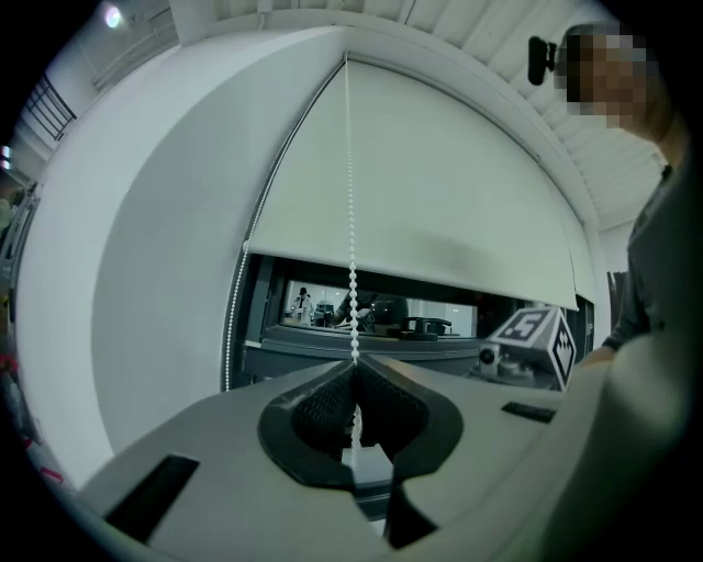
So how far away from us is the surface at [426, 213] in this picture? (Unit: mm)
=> ~341 millimeters
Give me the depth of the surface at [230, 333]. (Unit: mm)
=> ~265 millimeters
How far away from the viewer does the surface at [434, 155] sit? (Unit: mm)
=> ~391 millimeters
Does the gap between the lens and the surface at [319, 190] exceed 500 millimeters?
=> Nope
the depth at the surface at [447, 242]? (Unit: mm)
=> ~337 millimeters
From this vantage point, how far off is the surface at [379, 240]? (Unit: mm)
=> ~309 millimeters
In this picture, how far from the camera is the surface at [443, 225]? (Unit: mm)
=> ~344 millimeters
